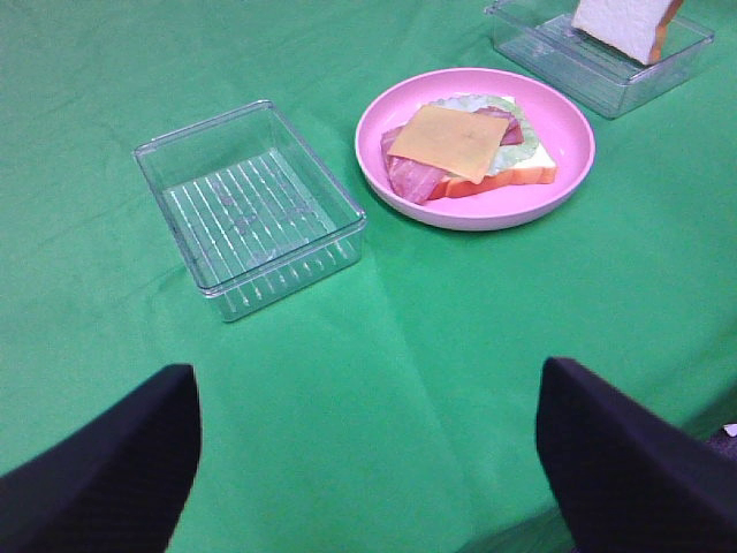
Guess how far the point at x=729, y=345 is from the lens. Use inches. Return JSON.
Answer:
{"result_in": 15.6}
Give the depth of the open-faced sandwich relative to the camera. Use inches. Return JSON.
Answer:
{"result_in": 19.6}
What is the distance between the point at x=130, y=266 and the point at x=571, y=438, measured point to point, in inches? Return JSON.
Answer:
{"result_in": 17.2}
